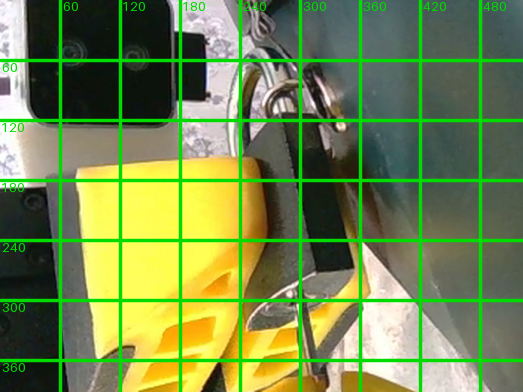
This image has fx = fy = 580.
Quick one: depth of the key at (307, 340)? Around 10.2 centimetres.
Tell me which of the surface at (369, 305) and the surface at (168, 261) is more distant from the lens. Looks like the surface at (369, 305).
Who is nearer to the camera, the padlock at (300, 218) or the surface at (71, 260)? The padlock at (300, 218) is closer.
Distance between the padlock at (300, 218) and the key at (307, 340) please 2.6 centimetres or so.
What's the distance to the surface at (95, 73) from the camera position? That's 17.3 centimetres.
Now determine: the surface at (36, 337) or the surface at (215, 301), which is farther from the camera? That would be the surface at (36, 337).
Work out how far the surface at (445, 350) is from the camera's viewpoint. Around 30.4 centimetres.
